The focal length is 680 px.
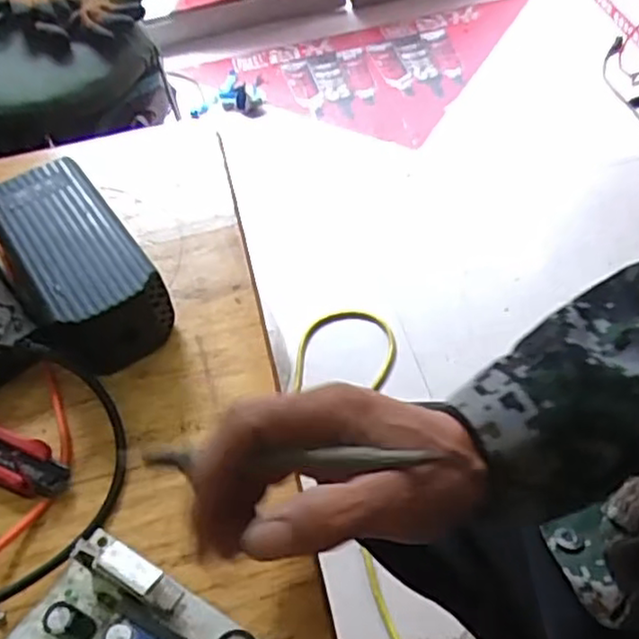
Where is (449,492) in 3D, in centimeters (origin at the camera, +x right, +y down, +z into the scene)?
(5.6, 7.5, 29.1)

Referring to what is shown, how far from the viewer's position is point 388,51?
62.69 inches

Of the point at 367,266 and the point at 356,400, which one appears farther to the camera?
the point at 367,266

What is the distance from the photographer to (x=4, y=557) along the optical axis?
382 millimetres

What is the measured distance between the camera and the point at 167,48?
1.678 m

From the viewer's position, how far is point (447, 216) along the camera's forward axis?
5.029 feet

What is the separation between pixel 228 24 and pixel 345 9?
29.1cm

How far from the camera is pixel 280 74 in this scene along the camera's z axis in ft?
5.069

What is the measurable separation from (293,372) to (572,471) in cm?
76.4

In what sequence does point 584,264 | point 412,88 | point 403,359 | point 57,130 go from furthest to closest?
point 412,88 → point 584,264 → point 403,359 → point 57,130

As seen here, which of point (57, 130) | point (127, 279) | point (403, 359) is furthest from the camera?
point (403, 359)

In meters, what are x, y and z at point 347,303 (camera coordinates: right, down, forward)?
(0.067, -0.039, 1.638)

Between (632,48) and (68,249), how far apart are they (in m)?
1.357

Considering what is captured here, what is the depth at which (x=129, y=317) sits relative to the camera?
0.425m

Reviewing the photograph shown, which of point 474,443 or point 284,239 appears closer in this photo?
point 474,443

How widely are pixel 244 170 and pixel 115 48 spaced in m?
0.635

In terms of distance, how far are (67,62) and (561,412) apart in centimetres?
83.9

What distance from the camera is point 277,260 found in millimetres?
1600

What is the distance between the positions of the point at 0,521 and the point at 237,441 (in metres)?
0.199

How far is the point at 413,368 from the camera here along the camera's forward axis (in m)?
1.073

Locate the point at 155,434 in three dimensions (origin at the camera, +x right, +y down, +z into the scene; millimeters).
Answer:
(-101, 71, 422)

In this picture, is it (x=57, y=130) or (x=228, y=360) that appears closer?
(x=228, y=360)

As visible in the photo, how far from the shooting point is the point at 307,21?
168.1 cm
